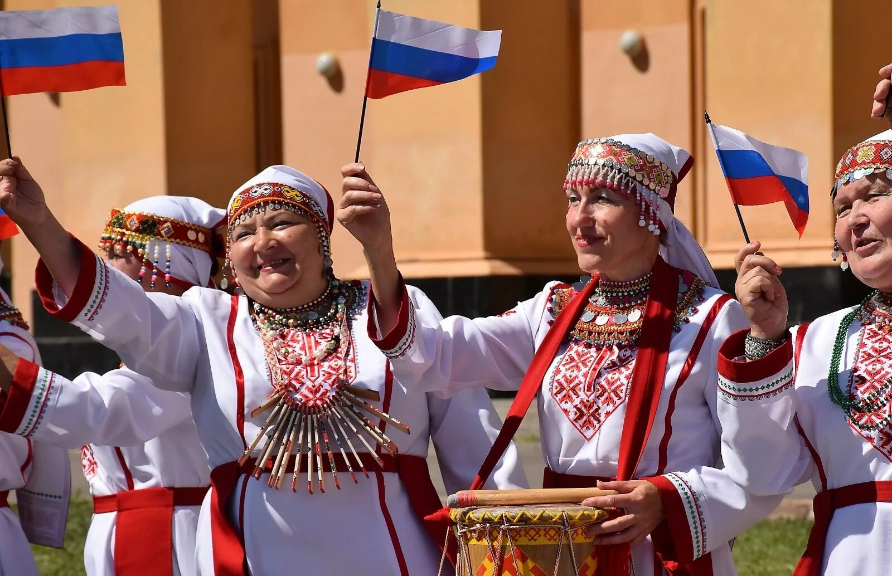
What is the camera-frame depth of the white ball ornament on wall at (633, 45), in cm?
1983.5
